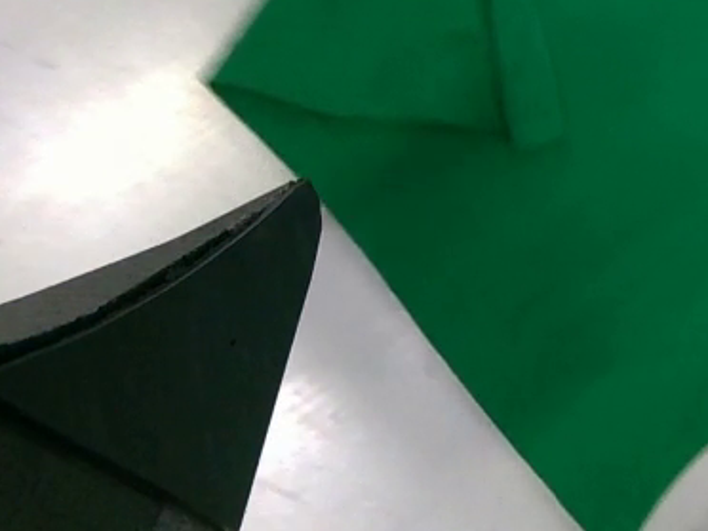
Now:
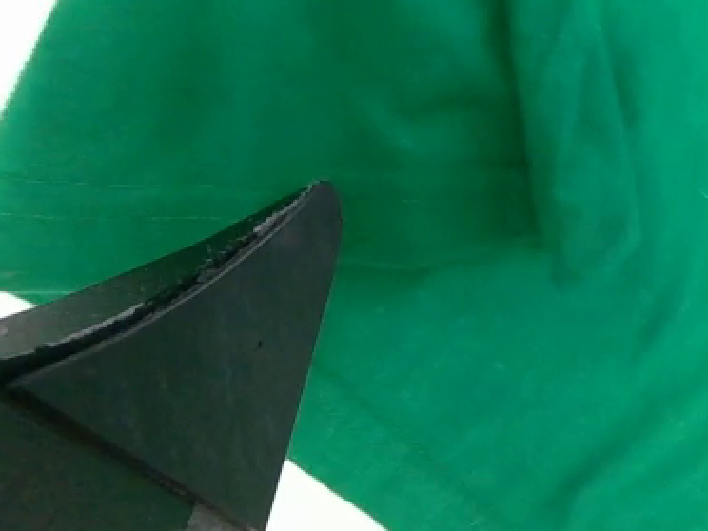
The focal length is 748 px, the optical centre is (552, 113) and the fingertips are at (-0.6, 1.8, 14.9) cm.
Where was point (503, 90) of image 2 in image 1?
[485, 38]
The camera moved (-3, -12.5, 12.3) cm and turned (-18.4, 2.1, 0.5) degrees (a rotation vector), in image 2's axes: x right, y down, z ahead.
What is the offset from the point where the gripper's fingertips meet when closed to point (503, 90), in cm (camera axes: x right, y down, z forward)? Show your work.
Match in image 1: (485, 38)
Lens distortion: small
Corrected for the turn = (485, 38) rotated by (18.4, -2.1, -0.5) degrees = (448, -222)
Parallax in y = -222 - 90 = -312 px
Pixels from centre = -222 - 113 = -335 px
Depth = (focal length × move down - pixels from centre × move ahead) / parallax = (748 × (-12.5) - (-335) × 12.3) / (-312) = (-9350 - (-4120.5)) / (-312) = -5229.5 / (-312) = 16.8 cm
Right of the camera = (x - centre x) × depth / focal length = (503 - 552) × 16.8 / 748 = -1.1 cm
Down from the camera = (y - centre y) × depth / focal length = (90 - 113) × 16.8 / 748 = -0.5 cm
Offset = (right, down, depth) - fingertips = (-1.1, -0.5, 16.8) - (-0.6, 1.8, 14.9) = (-0.5, -2.3, 1.9) cm
Between the fingers? no
